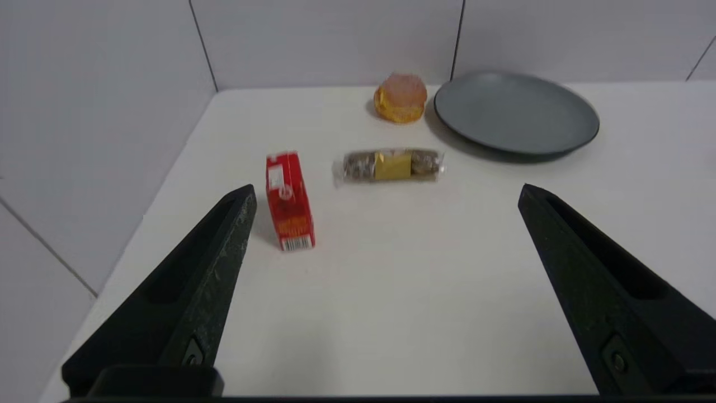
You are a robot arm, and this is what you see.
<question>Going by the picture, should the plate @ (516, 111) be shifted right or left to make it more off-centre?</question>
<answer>right</answer>
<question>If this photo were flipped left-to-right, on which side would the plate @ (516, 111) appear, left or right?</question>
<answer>left</answer>
